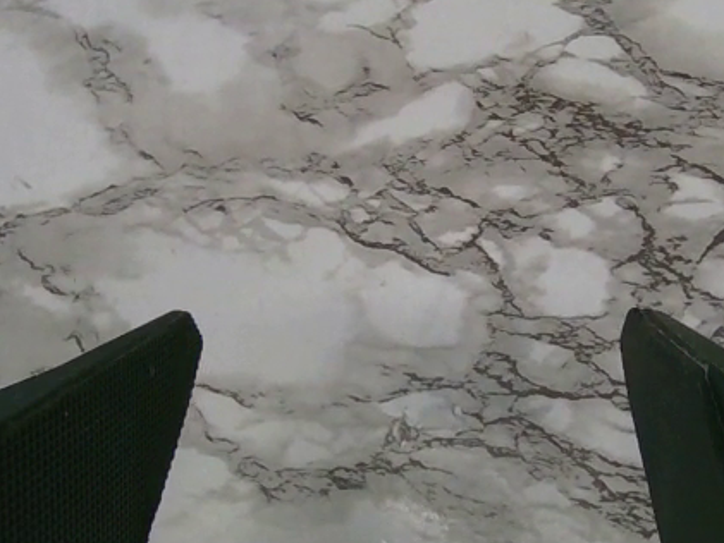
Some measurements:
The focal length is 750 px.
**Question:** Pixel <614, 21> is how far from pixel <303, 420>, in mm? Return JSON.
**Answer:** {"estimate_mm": 159}

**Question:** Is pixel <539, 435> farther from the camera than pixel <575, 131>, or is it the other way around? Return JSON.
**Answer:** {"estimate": "pixel <575, 131>"}

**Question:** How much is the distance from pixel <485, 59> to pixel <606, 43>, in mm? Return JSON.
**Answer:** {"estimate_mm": 39}

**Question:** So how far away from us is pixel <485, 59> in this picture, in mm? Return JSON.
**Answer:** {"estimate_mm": 240}

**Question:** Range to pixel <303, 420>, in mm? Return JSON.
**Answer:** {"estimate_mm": 209}

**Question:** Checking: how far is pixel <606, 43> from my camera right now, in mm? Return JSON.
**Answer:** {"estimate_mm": 231}

